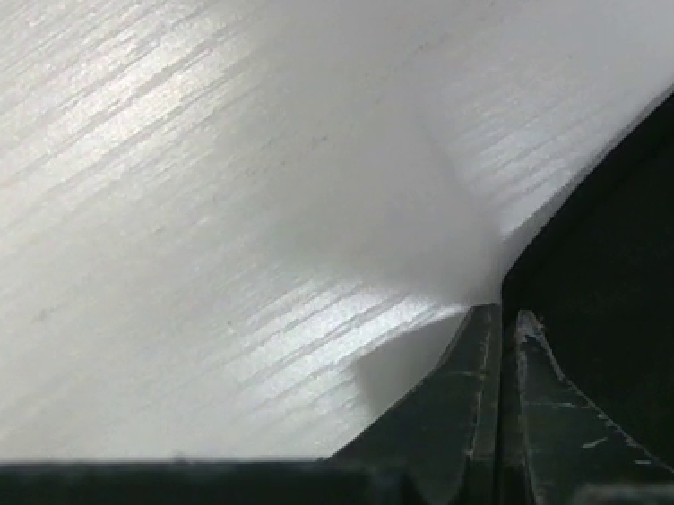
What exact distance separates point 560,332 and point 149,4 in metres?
0.10

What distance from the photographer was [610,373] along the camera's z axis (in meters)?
0.15

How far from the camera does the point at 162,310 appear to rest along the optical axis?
0.505ft

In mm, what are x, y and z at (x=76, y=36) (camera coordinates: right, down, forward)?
(-40, -34, 131)

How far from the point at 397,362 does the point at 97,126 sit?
7.1cm

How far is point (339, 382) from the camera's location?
0.16 m

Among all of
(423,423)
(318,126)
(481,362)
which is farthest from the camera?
(318,126)

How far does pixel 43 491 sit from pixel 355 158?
108 millimetres

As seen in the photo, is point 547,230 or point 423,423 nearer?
point 423,423

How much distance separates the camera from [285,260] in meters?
0.15

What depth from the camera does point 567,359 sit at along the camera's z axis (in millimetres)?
154

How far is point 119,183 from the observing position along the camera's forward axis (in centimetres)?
14.2

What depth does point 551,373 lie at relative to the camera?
10.4 centimetres

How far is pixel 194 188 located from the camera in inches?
5.62

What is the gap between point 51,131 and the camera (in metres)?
0.14

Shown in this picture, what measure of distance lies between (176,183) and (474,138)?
53mm

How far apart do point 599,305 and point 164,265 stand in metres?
0.08

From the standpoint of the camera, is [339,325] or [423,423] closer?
[423,423]

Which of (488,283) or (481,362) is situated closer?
(481,362)

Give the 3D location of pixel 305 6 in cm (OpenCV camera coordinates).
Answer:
(-0.5, -4.0, 12.8)

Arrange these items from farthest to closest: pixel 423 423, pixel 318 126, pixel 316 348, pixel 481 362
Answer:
1. pixel 316 348
2. pixel 318 126
3. pixel 481 362
4. pixel 423 423

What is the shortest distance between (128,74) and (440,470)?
0.290 feet

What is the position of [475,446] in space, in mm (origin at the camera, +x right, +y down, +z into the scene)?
(15, 21, 81)
